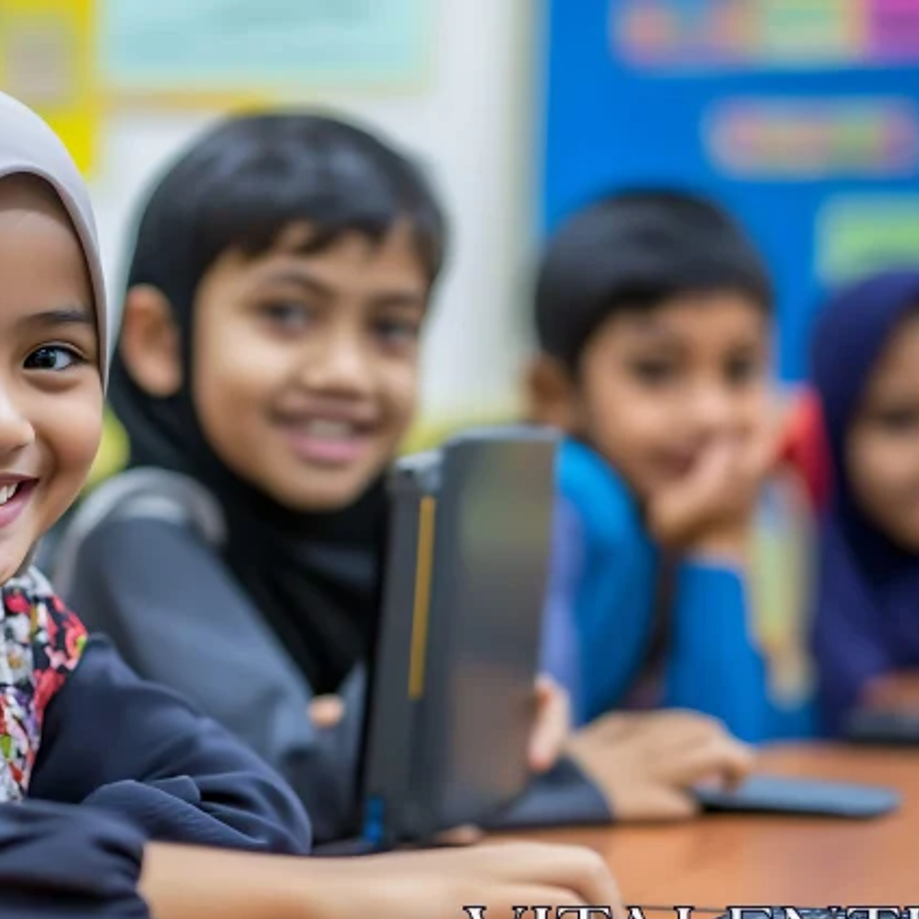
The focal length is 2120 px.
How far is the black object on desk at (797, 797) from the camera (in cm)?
160.4
